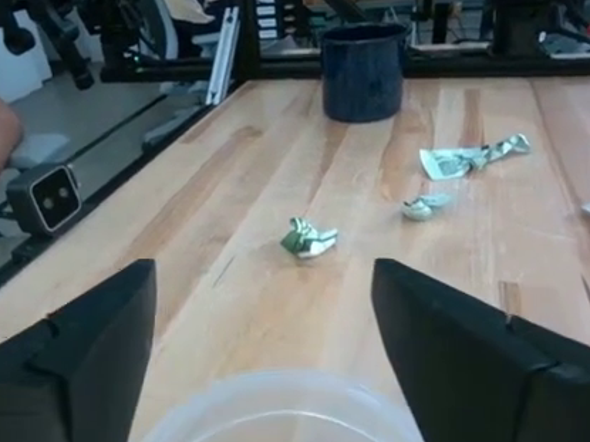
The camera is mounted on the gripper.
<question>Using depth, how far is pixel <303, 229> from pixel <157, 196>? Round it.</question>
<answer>16cm</answer>
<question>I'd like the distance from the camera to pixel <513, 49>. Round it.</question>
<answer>61cm</answer>
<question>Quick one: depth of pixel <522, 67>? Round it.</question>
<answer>60cm</answer>
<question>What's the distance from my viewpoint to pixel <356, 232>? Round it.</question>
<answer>35cm</answer>
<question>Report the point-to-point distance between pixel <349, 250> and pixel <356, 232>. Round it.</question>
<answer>2cm</answer>
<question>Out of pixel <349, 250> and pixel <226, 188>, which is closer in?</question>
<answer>Pixel <349, 250></answer>
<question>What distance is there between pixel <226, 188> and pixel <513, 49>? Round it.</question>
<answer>42cm</answer>
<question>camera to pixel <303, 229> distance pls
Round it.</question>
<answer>32cm</answer>
